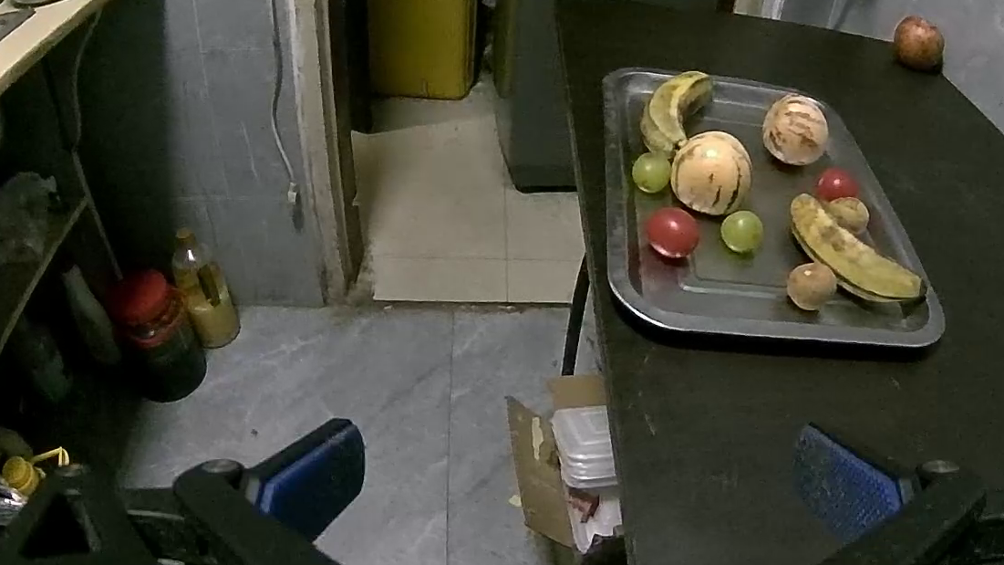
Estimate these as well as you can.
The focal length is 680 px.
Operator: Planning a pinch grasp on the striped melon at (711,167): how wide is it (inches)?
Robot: 2.0 inches
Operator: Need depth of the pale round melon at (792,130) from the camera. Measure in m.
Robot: 0.472 meters
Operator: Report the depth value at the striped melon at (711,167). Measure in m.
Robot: 0.413 meters
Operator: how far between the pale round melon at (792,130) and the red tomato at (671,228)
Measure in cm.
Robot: 15.4 centimeters
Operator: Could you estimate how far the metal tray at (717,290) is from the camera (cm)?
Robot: 38.3 centimeters
